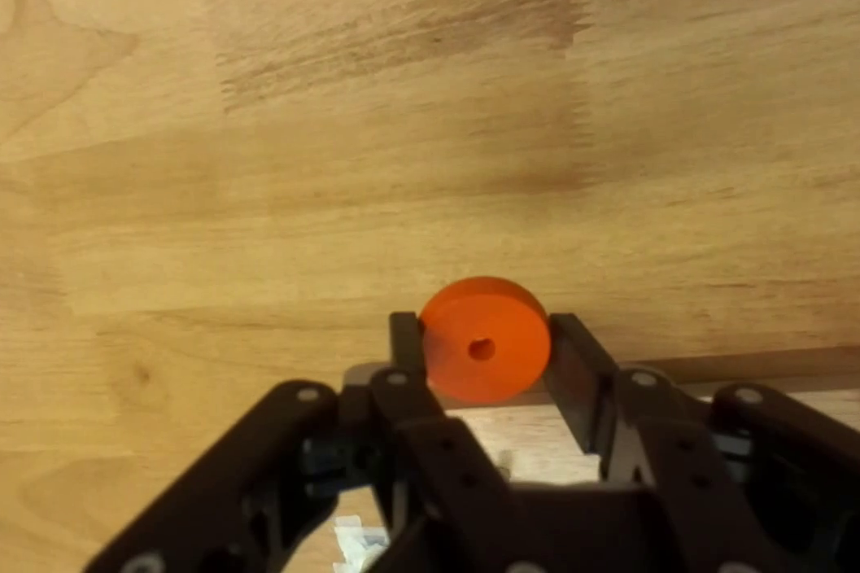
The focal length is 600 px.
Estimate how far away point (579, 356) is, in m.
0.142
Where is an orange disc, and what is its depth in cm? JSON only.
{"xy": [486, 327], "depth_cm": 15.7}
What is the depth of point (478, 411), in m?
0.220
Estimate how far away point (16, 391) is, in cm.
32.7
